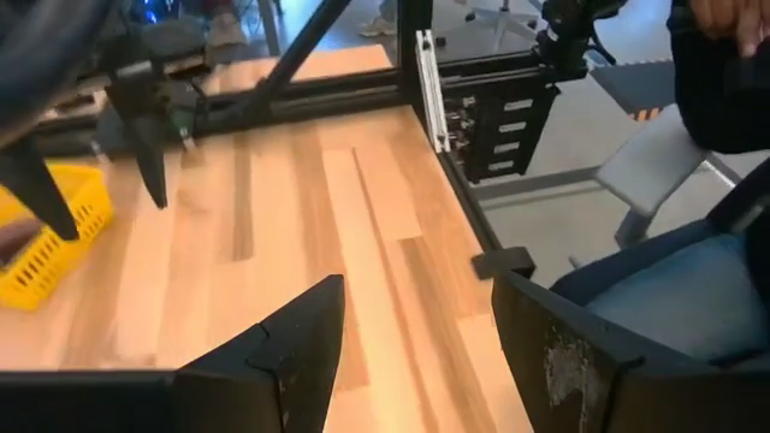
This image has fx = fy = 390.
left or right from the jaws to the yellow bin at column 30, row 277: Left.
jaw tips to the yellow bin forward along the gripper's axis: 0.212m.
